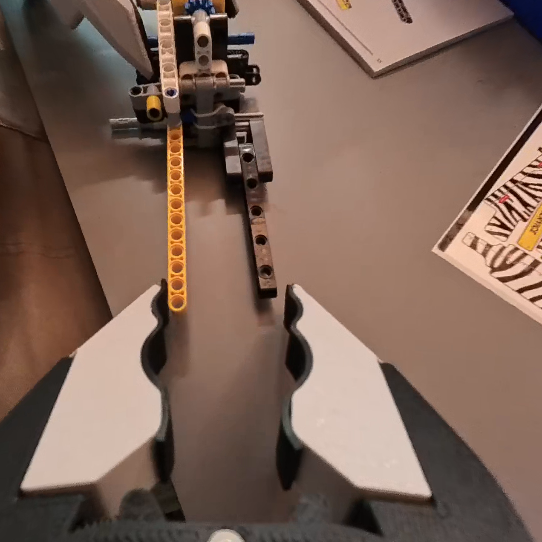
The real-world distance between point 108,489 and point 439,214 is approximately 20.5 centimetres.
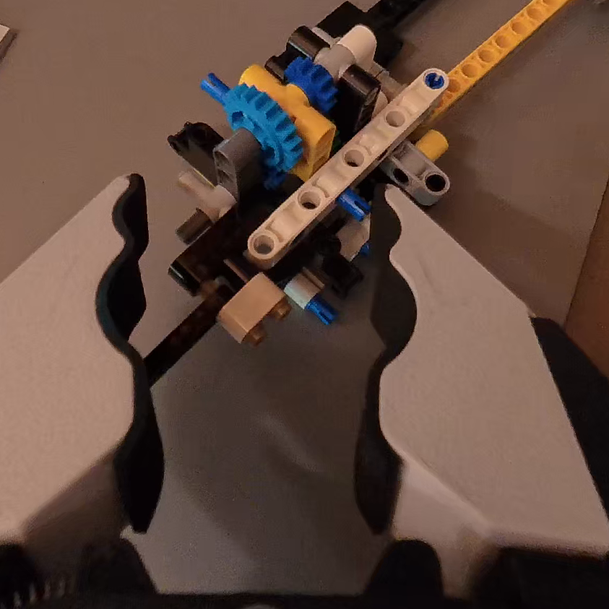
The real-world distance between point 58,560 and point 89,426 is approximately 1.5 centimetres.
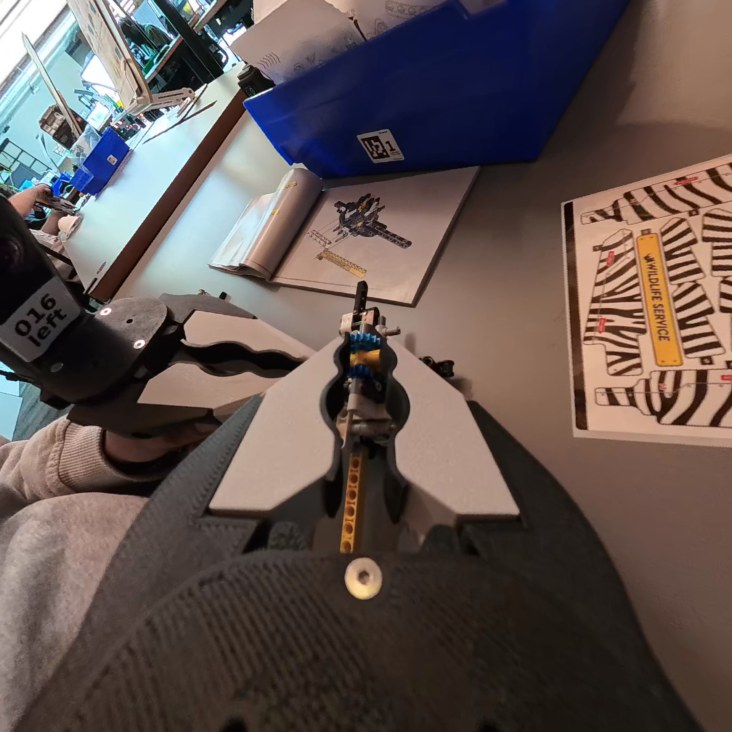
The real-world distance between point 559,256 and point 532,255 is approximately 1.4 centimetres.
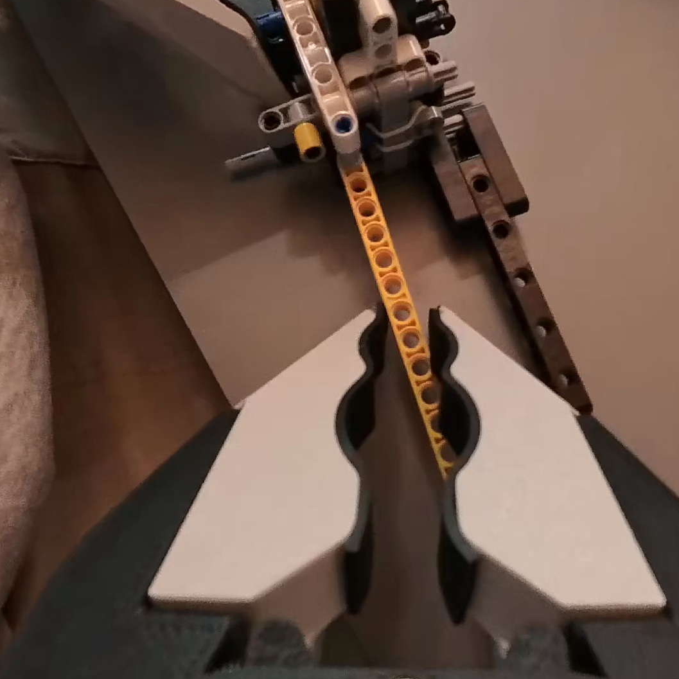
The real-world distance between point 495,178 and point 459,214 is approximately 1.7 centimetres.
